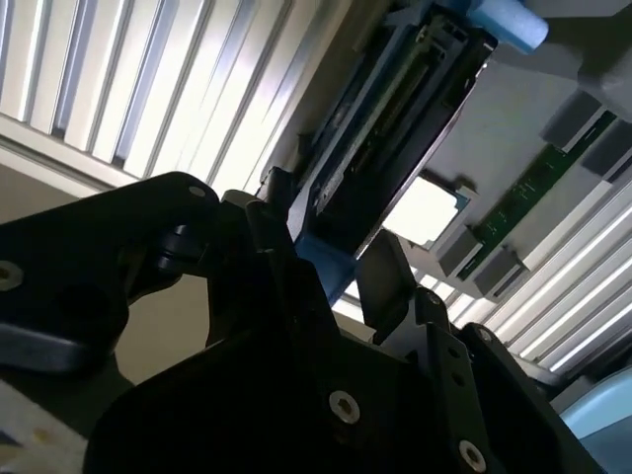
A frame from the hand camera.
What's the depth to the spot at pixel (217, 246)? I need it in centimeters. 10.6 cm
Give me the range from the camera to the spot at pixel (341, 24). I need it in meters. 0.221 m
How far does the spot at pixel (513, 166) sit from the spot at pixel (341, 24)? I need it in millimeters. 143 mm
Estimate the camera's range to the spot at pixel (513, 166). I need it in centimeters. 25.8 cm
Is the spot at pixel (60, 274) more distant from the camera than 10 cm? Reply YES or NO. NO
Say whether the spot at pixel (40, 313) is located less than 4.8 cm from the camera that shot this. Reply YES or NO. NO
